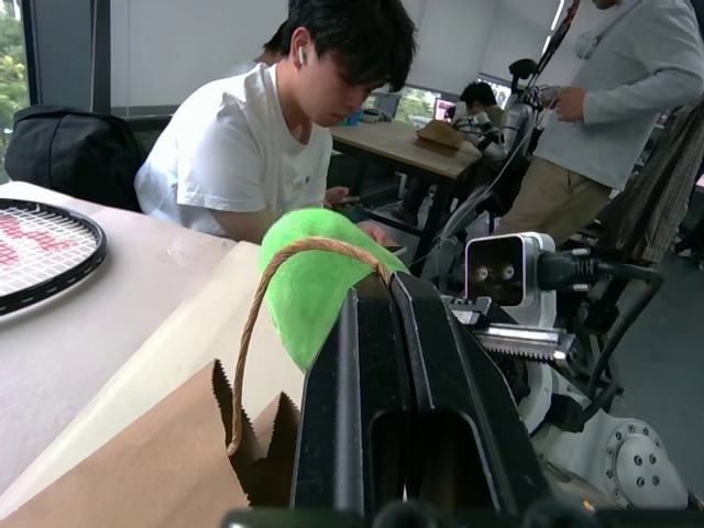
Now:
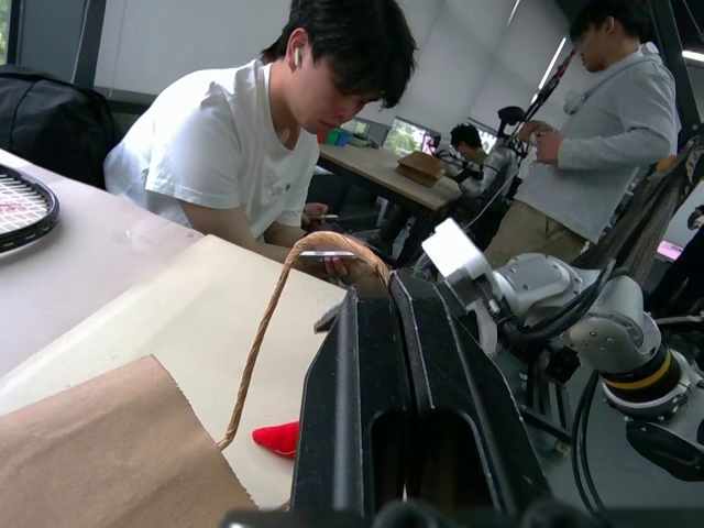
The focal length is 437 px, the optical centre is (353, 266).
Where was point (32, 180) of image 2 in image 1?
[79, 216]
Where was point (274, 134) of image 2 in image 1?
[288, 132]
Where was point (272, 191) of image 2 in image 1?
[293, 187]
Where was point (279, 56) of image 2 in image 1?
[283, 54]
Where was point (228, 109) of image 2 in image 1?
[242, 117]
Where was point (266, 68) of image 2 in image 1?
[272, 70]
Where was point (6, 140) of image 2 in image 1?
[45, 178]
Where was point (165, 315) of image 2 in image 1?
[215, 324]
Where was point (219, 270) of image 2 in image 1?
[256, 274]
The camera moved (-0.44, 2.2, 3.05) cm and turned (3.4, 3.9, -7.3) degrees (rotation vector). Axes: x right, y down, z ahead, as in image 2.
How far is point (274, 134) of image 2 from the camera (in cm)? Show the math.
Same point in image 1: (288, 132)
Lens distortion: small
Corrected for the turn = (288, 132) rotated by (-3.4, -3.9, 7.3) degrees = (275, 150)
Parallax in y = 150 - 134 = 16 px
Pixels from centre = 150 - 266 = -116 px
Depth = (focal length * move down - pixels from centre * move ahead) / parallax = (437 * 2.2 - (-116) * 3.05) / 16 = (961.4 - (-353.8)) / 16 = 1315.2 / 16 = 82.2 cm
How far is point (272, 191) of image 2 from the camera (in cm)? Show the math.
Same point in image 1: (293, 187)
Lens distortion: small
Corrected for the turn = (293, 187) rotated by (-3.4, -3.9, 7.3) degrees = (272, 204)
Parallax in y = 204 - 191 = 13 px
Pixels from centre = 204 - 266 = -62 px
Depth = (focal length * move down - pixels from centre * move ahead) / parallax = (437 * 2.2 - (-62) * 3.05) / 13 = (961.4 - (-189.1)) / 13 = 1150.5 / 13 = 88.5 cm
